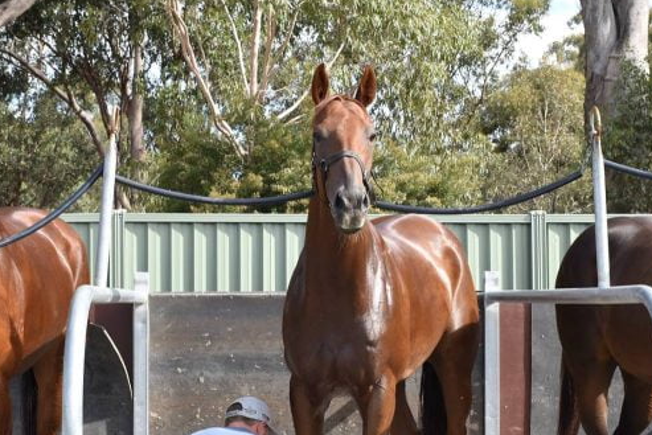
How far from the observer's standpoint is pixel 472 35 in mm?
24893

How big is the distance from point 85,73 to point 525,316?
24303mm

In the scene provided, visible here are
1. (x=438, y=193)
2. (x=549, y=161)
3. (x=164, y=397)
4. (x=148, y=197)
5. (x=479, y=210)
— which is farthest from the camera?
(x=549, y=161)

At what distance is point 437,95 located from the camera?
75.5 ft

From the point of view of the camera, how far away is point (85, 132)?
121 ft

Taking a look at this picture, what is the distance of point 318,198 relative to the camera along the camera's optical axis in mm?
5314

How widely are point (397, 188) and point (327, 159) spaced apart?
1513cm

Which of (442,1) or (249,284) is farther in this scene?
(442,1)

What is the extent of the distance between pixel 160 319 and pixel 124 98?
23.9 meters

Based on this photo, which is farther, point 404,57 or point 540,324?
point 404,57

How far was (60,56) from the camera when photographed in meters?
30.6

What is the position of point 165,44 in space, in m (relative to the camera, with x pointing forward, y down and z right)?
(28.97, -3.79, -3.50)

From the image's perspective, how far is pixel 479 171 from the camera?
966 inches

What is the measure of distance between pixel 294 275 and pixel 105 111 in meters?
25.5

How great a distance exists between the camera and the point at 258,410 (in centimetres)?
537

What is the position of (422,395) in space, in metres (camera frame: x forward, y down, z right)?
(6.81, 0.92, 0.50)

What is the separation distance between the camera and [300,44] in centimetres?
2315

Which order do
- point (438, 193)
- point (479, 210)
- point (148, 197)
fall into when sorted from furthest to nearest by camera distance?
1. point (148, 197)
2. point (438, 193)
3. point (479, 210)

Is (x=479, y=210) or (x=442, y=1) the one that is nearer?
(x=479, y=210)

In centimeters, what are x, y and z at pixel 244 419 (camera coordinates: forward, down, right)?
(533, 82, -33)

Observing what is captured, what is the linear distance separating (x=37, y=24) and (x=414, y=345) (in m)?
24.8

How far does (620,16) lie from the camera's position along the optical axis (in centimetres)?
1921

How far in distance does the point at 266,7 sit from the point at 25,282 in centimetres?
1629
